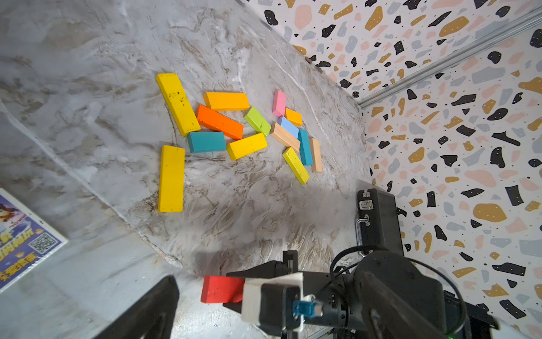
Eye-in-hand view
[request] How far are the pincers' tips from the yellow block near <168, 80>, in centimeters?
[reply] My estimate: 31.6 centimetres.
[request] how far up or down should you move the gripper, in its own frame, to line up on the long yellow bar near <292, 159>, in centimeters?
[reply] The gripper should go 8.2 centimetres down.
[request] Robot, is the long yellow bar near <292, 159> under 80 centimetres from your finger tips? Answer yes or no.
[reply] Yes
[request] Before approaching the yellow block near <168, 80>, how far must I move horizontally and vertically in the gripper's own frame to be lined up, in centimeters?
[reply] The gripper should go 15.4 centimetres left and 7.9 centimetres up.
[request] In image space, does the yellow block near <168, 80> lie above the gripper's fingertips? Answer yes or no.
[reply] Yes.
